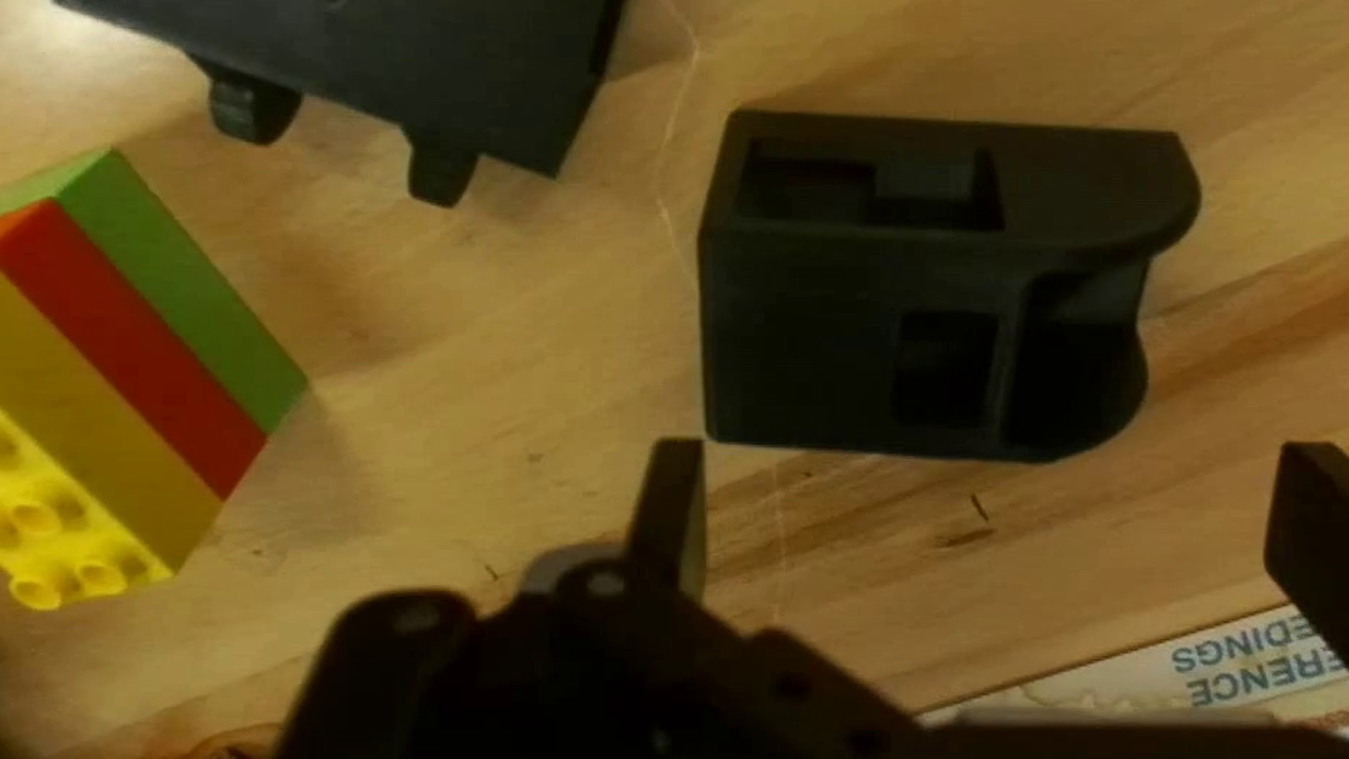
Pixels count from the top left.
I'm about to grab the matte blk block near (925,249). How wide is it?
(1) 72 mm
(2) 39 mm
(1)
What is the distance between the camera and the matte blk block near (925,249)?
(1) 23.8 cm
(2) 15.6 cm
(2)
